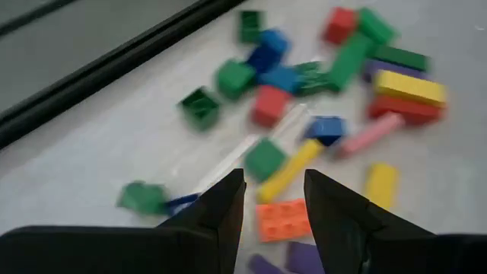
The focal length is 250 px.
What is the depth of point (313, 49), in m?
0.319
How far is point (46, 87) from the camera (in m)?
0.255
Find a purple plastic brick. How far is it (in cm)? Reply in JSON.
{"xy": [303, 261], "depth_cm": 21.3}
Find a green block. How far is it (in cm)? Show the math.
Location: (266, 157)
Opposite edges: (251, 173), (276, 147)
Apparent size = sqrt((276 - 251)^2 + (173 - 147)^2) = 36 px
Real size: about 3.5 cm
Distance = focal length * real size / apparent size = 250 * 3.5 / 36 = 24.3 cm
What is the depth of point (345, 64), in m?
0.297
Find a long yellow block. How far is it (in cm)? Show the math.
Location: (276, 183)
Opposite edges: (259, 200), (319, 141)
Apparent size = sqrt((319 - 259)^2 + (200 - 141)^2) = 84 px
Real size: about 8.3 cm
Distance = focal length * real size / apparent size = 250 * 8.3 / 84 = 24.7 cm
